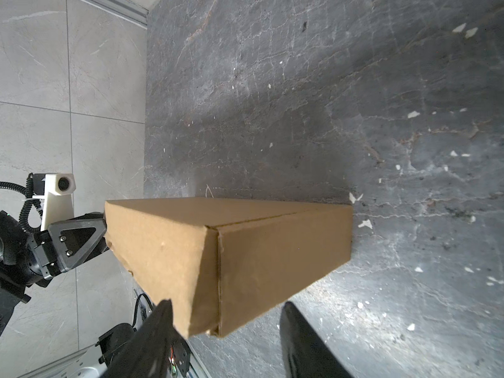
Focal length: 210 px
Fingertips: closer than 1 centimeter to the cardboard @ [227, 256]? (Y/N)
N
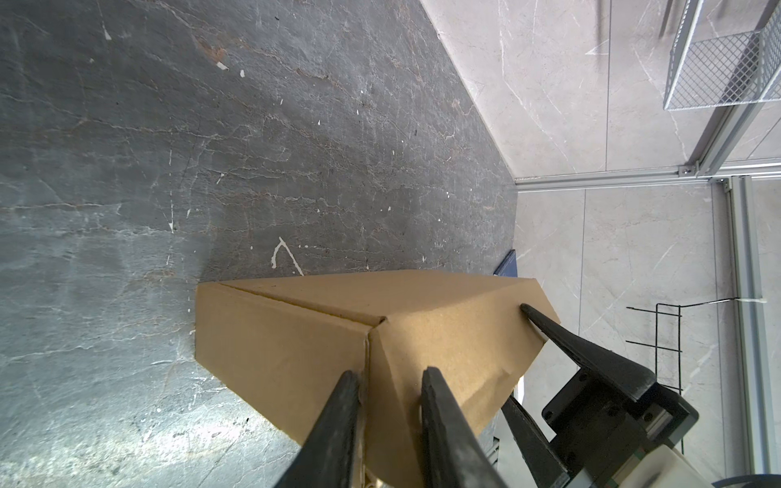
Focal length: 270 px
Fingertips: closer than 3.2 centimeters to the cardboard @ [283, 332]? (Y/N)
N
